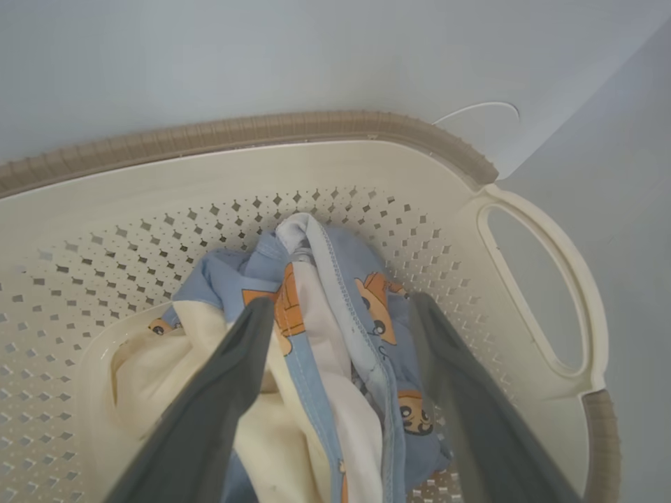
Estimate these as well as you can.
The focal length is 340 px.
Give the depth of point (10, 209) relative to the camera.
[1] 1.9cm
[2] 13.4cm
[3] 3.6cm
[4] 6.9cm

2

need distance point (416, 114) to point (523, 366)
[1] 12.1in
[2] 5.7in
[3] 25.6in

2

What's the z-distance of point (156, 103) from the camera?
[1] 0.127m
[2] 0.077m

1

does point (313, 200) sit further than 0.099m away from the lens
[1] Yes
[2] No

1

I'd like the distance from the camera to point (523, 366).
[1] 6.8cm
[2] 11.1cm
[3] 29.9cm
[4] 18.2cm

4

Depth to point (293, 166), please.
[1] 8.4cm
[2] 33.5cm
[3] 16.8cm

3

